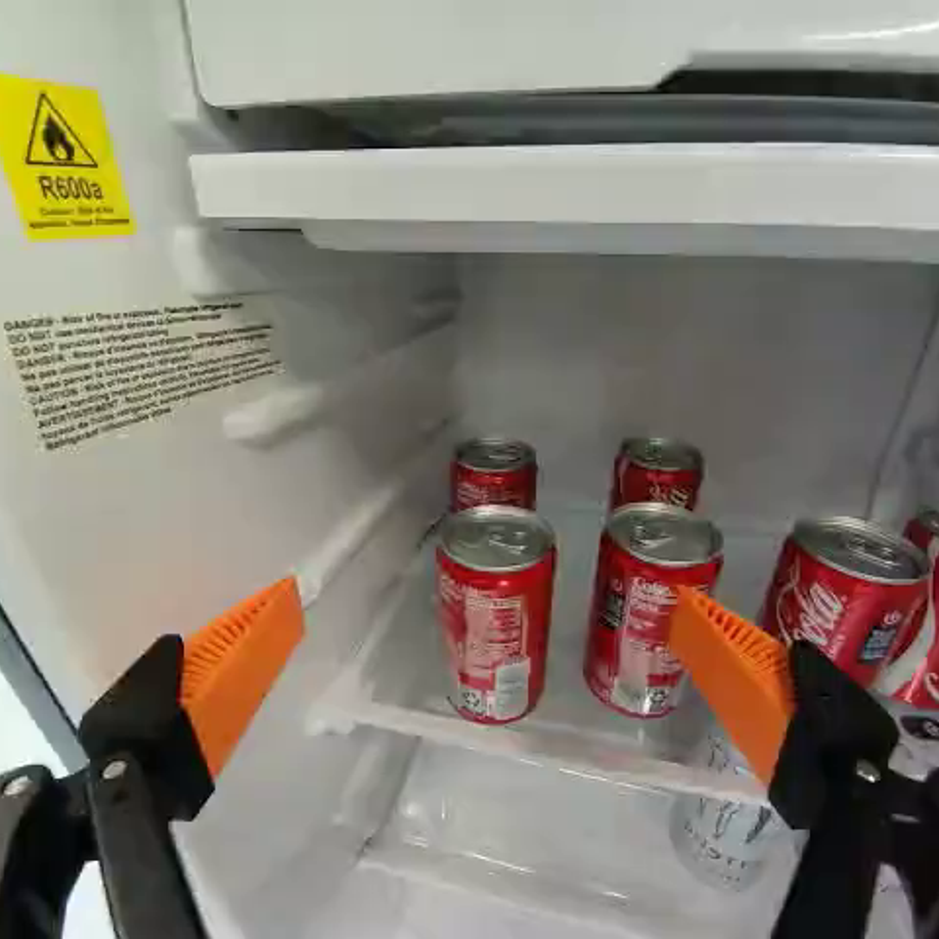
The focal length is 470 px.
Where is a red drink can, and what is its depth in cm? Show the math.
Pixel: (493, 468)
Edge pixels: (450, 475), (536, 475)
Size in pixels = 536 - 450 = 86 px
Real size ≈ 5.5 cm
Distance from the camera = focal length * real size / size in pixels = 470 * 5.5 / 86 = 30.1 cm
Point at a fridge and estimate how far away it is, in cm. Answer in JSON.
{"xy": [331, 243], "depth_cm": 15.5}
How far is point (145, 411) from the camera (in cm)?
13.8
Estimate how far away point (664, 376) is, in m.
0.393
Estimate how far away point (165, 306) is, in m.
0.140
